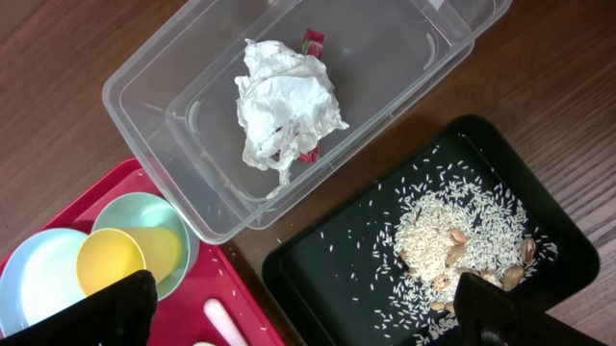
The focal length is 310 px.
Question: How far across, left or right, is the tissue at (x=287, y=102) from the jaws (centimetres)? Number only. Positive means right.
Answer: -2.0

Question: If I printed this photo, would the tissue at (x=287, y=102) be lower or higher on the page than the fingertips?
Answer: higher

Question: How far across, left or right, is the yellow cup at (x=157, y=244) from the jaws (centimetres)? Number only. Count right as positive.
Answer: -15.3

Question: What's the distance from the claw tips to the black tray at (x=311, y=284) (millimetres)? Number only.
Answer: 272

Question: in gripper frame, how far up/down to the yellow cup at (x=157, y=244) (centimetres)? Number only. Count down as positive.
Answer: 12.9

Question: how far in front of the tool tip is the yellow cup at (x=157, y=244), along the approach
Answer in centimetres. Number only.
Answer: 18.6

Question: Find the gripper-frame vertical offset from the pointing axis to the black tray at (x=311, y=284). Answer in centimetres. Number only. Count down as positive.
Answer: 19.0

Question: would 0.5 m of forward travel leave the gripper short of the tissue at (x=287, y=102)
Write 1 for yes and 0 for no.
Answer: 0

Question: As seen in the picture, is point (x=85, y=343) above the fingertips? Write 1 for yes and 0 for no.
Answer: 0

